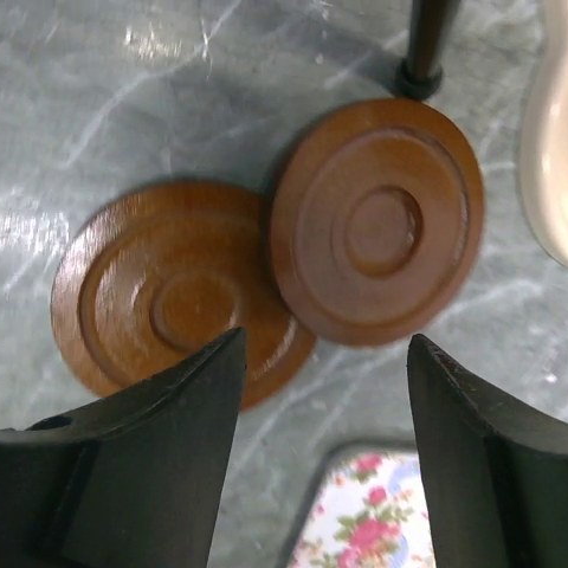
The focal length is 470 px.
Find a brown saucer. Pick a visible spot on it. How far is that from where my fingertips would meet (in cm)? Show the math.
Where the fingertips would meet: pixel (325, 342), depth ≈ 14.9 cm
Brown saucer: pixel (375, 227), depth ≈ 20.4 cm
Ahead = object depth - fingertip depth = 20.4 - 14.9 = 5.5 cm
Right of the fingertips ≈ 2.0 cm
Down from the fingertips ≈ -4.4 cm
Distance = √(ahead² + right² + down²) = √(5.5² + 2.0² + (-4.4)²) = 7.3 cm
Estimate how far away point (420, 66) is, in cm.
16.0
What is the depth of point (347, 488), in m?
0.272
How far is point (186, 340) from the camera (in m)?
0.200
